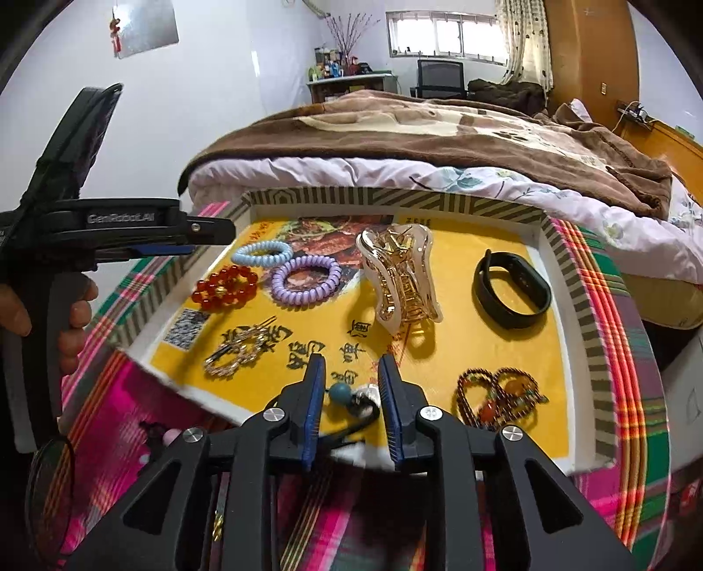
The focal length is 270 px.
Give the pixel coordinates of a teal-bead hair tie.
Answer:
[346,397]

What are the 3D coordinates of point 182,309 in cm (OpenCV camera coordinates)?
(-15.1, 1.4, 21.2)

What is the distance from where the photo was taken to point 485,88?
1519 millimetres

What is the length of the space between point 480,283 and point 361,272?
91 millimetres

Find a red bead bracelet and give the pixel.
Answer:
[226, 287]

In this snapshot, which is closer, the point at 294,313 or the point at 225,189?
the point at 294,313

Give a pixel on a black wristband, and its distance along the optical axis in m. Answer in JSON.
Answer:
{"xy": [512, 290], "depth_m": 0.182}

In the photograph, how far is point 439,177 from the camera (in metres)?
0.477

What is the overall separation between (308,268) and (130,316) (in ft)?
0.522

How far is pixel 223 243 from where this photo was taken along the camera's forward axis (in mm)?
175

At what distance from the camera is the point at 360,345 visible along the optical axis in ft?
0.544

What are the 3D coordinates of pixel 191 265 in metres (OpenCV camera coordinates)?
(-0.153, -0.028, 0.229)

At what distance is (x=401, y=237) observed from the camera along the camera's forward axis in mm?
167

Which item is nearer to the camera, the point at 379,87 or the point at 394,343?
the point at 394,343

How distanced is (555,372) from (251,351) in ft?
0.662

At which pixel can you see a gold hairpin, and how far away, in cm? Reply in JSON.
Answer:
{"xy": [237, 349], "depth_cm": 17.1}

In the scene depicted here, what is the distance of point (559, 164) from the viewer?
555 millimetres

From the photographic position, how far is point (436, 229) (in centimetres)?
24.7

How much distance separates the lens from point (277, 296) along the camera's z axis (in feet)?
0.647

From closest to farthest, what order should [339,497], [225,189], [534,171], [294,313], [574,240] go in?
1. [339,497]
2. [294,313]
3. [574,240]
4. [534,171]
5. [225,189]

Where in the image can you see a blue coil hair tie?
(262, 253)

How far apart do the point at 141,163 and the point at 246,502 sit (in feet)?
4.955

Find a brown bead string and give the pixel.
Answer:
[496, 395]
